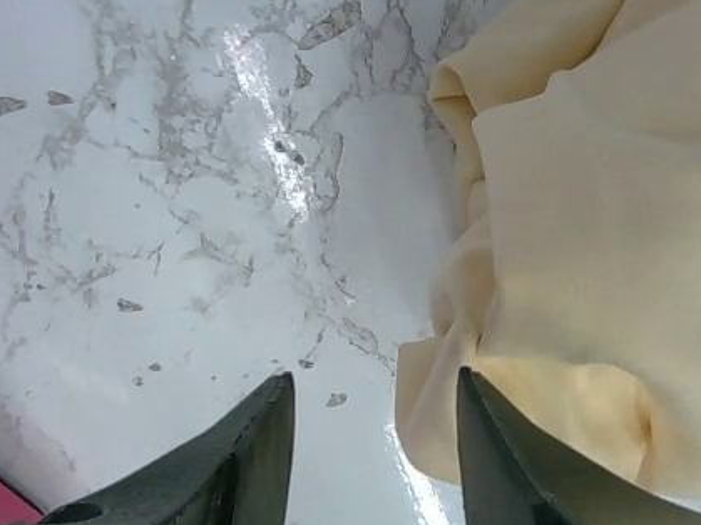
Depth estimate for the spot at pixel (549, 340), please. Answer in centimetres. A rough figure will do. approximately 13 cm
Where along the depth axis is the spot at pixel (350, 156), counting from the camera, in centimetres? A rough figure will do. approximately 26 cm
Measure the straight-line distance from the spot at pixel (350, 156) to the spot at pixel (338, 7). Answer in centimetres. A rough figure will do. approximately 5 cm
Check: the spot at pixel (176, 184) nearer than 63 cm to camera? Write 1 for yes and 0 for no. 1
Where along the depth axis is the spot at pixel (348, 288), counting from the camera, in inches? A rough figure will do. approximately 11 in
